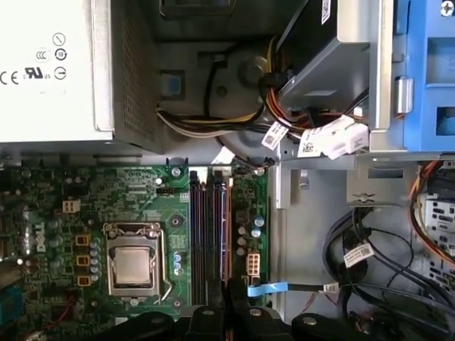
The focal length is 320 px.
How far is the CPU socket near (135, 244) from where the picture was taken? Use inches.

11 in

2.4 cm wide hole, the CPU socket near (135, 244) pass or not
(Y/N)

N

